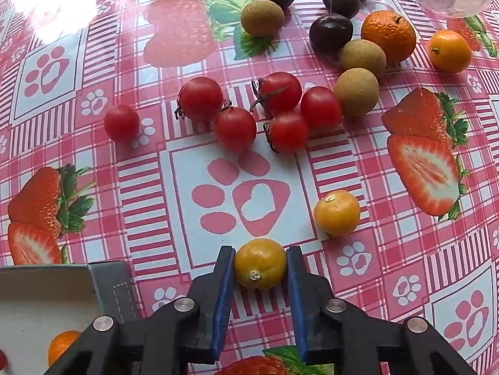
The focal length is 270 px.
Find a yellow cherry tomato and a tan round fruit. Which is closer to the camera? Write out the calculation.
Yellow cherry tomato: pixel (259, 259), depth: about 10.6 cm
Tan round fruit: pixel (356, 88), depth: about 12.6 cm
Compare the depths: 10.6 < 12.6
Answer: yellow cherry tomato
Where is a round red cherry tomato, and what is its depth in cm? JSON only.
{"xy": [319, 106], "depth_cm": 12.5}
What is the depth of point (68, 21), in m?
0.150
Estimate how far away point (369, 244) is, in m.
0.133
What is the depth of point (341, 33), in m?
0.134
